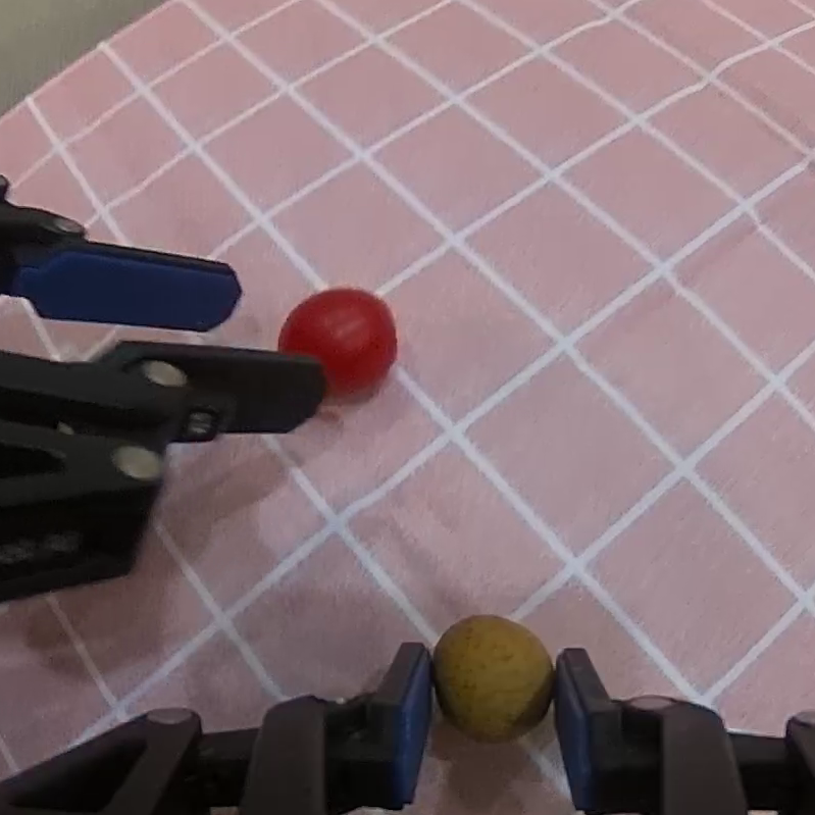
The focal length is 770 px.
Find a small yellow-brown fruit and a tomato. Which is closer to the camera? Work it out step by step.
Small yellow-brown fruit: at (493, 688), depth ≈ 13.7 cm
Tomato: at (339, 338), depth ≈ 18.3 cm
Compare the depths: 13.7 < 18.3
Closer: small yellow-brown fruit
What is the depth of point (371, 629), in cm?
18.3
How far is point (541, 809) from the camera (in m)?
0.171
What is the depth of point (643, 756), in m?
0.100
